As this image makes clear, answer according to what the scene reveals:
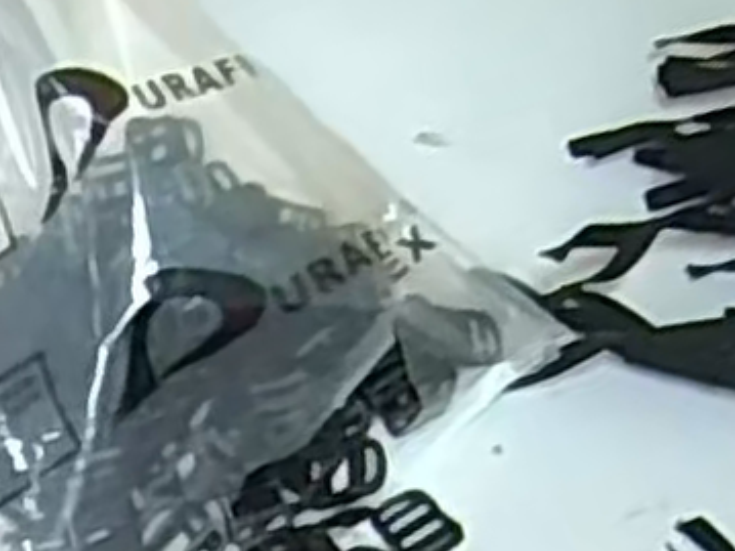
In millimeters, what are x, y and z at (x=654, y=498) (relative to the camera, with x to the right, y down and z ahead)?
(115, 89, 624)

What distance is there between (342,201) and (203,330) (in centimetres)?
16.3

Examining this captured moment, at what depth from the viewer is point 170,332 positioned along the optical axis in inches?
21.37

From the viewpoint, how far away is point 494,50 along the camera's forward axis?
805 millimetres

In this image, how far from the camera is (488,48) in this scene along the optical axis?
2.648 feet

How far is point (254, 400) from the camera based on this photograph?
0.629m

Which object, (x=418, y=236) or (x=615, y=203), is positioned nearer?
(x=418, y=236)

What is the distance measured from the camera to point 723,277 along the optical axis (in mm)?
688

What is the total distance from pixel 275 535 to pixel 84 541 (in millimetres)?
75

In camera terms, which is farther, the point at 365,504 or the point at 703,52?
the point at 703,52

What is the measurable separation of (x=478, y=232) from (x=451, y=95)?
0.095 metres

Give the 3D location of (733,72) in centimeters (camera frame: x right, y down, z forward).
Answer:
(18.0, -10.0, 75.5)

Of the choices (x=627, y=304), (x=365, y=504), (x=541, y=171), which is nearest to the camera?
(x=365, y=504)

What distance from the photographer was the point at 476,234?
72.6 centimetres

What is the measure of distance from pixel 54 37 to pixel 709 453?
0.331 meters

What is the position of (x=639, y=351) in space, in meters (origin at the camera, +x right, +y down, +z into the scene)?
(0.115, 0.032, 0.656)

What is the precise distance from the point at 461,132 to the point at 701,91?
0.120 m

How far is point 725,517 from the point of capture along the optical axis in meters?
0.622

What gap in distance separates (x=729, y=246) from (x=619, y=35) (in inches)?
6.19

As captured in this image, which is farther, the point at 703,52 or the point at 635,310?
the point at 703,52

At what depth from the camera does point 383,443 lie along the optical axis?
62.6 centimetres

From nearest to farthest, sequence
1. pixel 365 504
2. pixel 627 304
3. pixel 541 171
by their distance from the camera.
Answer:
pixel 365 504
pixel 627 304
pixel 541 171

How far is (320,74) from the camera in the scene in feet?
2.655
